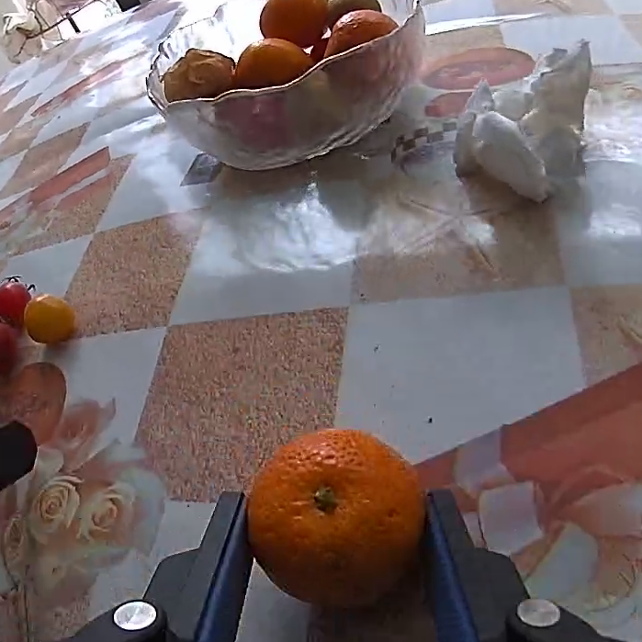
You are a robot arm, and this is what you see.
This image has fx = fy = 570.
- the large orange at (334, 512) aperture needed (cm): 3.4
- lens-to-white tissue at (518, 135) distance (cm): 14.3
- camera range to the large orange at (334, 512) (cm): 10.1
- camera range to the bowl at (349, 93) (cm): 18.2
